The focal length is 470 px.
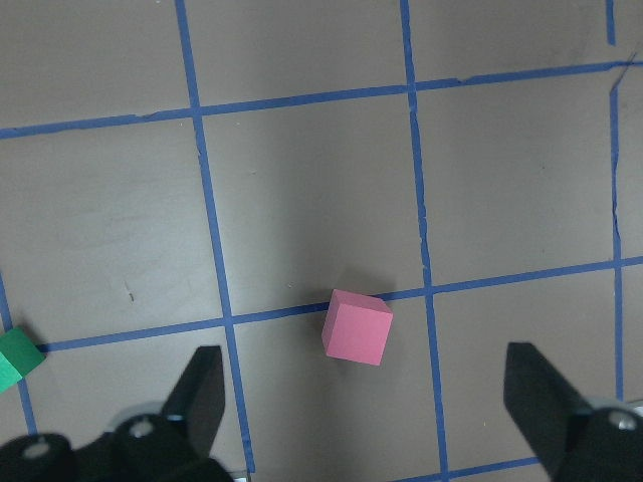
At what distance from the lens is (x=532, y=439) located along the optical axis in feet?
0.407

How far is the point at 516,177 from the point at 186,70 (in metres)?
0.388

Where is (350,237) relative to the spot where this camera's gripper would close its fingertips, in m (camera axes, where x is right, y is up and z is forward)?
(0.013, 0.041, 0.378)

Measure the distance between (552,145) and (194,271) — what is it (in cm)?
43.7

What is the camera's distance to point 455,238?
1.809 ft

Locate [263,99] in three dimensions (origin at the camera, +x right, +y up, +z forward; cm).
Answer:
(-7.0, 15.0, 50.6)

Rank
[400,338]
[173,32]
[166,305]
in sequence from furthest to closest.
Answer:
[400,338] → [166,305] → [173,32]

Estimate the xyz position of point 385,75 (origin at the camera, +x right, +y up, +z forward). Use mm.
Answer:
(62, 180, 516)

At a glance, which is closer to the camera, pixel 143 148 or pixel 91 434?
pixel 143 148

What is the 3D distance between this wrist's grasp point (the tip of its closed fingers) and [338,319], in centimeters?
33.2

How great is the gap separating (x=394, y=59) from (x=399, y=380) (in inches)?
14.63

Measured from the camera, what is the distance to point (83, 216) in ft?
1.653

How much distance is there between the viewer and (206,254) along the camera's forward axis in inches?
20.60

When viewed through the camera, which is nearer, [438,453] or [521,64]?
[521,64]

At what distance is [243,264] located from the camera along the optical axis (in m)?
0.529

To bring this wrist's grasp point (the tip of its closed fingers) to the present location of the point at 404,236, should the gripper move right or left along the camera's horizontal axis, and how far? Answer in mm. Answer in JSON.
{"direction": "right", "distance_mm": 76}

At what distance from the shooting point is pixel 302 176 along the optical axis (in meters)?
0.522

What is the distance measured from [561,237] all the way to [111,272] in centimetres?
52.3

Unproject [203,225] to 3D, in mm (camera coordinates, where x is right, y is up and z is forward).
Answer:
(-138, 15, 519)

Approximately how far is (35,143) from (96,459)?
49.1 centimetres

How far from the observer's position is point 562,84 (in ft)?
1.772

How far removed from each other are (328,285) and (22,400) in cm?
36.6

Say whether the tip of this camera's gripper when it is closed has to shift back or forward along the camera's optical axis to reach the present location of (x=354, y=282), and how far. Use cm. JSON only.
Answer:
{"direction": "forward", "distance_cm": 38.6}

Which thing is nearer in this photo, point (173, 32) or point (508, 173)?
point (173, 32)

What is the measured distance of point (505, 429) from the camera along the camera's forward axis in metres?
0.594

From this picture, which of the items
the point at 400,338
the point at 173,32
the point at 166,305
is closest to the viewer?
the point at 173,32

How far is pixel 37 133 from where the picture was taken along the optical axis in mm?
487
